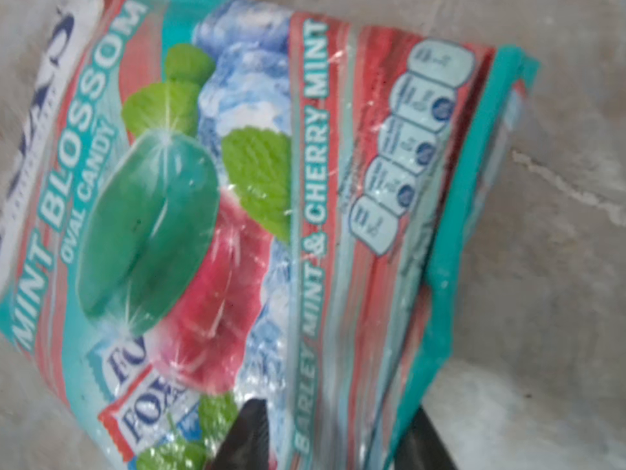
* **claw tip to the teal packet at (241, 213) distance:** 5 cm
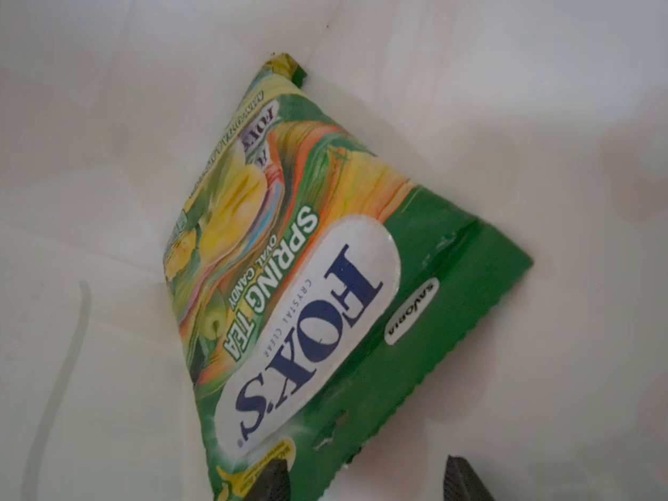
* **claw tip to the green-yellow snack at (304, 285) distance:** 6 cm
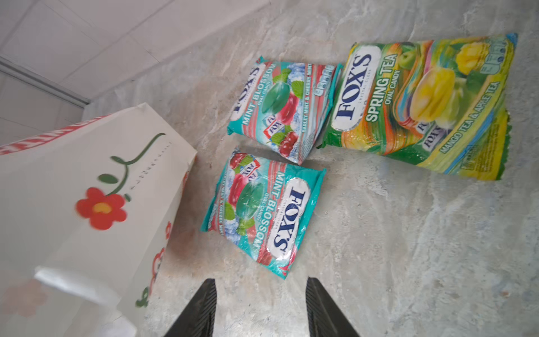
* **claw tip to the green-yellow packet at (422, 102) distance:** 23 cm
